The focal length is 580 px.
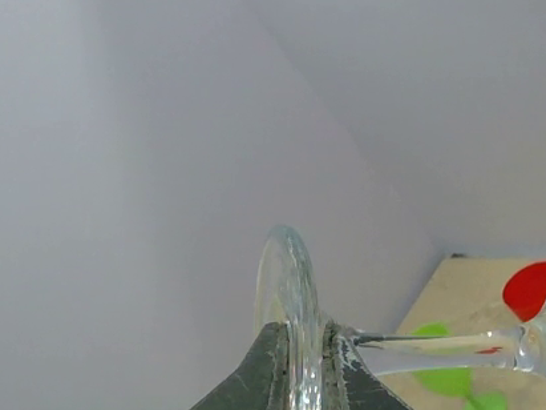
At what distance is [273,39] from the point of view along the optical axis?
1.073 meters

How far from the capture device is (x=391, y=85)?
3.141ft

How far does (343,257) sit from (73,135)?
528 mm

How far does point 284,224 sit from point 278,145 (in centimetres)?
14.4

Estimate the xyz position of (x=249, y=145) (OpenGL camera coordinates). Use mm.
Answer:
(-40, 104, -1039)

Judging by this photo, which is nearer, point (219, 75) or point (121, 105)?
point (121, 105)

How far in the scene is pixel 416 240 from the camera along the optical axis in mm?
1206

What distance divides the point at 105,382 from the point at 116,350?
50mm

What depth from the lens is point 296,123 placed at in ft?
3.570

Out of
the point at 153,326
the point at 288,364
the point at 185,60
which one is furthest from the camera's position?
the point at 185,60

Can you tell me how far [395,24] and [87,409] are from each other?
2.408 ft

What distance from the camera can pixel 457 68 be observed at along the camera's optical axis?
837mm

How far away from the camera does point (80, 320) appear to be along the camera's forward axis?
0.882 metres

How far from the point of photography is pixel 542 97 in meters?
0.776

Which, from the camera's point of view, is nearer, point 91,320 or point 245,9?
point 91,320

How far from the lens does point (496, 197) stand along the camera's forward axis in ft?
3.266

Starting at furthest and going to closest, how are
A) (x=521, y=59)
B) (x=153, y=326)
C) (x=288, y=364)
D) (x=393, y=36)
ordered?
1. (x=153, y=326)
2. (x=393, y=36)
3. (x=521, y=59)
4. (x=288, y=364)

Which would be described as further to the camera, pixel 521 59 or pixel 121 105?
pixel 121 105

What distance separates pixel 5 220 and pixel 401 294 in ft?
2.440

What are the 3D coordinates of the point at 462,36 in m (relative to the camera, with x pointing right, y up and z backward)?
(0.263, 0.231, -0.787)

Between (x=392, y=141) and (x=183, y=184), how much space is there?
39.1 centimetres

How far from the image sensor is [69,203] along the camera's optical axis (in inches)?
35.09

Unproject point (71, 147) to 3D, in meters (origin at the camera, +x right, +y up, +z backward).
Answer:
(-0.303, 0.086, -0.901)
